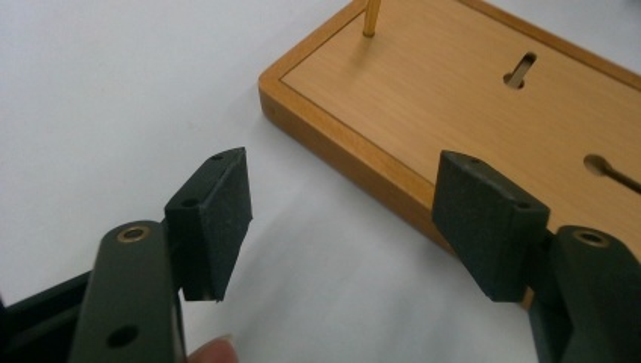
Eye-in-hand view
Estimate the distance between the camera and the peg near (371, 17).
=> roughly 14.7 cm
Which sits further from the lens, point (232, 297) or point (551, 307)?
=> point (232, 297)
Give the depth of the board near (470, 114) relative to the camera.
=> roughly 13.5 cm
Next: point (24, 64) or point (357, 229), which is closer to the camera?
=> point (357, 229)
